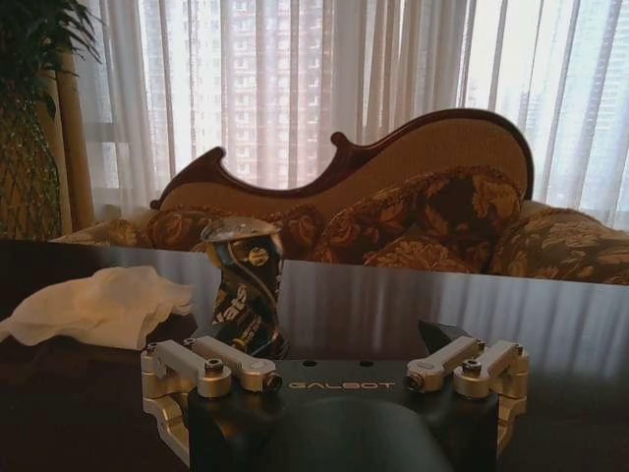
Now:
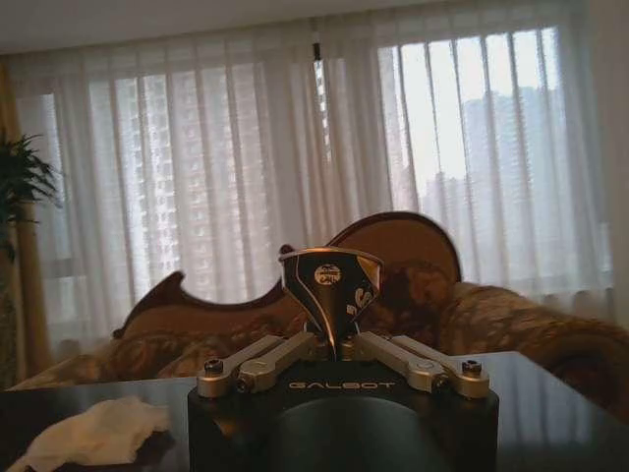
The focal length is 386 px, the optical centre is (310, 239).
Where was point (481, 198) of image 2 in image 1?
[573, 107]
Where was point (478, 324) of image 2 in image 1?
[550, 248]
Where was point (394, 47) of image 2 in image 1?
out of view
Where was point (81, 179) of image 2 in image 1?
[121, 31]
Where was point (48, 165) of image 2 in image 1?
[86, 8]
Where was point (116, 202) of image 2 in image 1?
[158, 62]
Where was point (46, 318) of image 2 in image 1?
[89, 179]
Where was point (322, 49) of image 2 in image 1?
out of view
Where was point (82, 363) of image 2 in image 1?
[118, 227]
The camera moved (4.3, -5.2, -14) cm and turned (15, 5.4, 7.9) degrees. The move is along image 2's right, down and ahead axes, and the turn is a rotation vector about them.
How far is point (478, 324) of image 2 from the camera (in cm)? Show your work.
Same point in image 1: (550, 248)
Lens distortion: small
Without the rotation = (550, 248) rotated by (-15, -5.4, -7.9) degrees = (514, 318)
Shift in x = 514 − 478 = 36 px
Pixels from centre = 514 − 310 = 204 px
Depth = (focal length × move right − pixels from centre × move ahead) / shift = (386 × 4.3 − 204 × (-14)) / 36 = (1659.8 − (-2856)) / 36 = 4515.8 / 36 = 125.4 cm
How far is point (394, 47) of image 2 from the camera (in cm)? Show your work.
Same point in image 1: out of view, so can't triangulate
Depth by eye ≈ 243.8 cm
